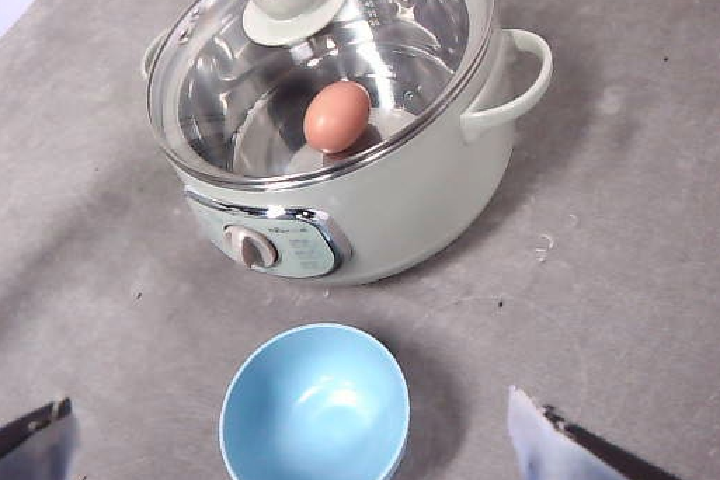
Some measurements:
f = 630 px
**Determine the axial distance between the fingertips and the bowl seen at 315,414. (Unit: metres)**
0.252 metres

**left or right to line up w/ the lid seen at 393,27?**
right

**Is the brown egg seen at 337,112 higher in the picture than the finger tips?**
yes

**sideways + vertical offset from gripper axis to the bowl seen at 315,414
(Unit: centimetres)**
right 1.1 centimetres / down 15.8 centimetres

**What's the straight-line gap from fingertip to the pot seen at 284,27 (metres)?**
0.325 metres

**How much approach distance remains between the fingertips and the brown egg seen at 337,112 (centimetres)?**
35.3 centimetres

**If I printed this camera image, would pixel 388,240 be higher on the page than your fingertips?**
yes

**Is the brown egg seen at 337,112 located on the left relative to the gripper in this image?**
no

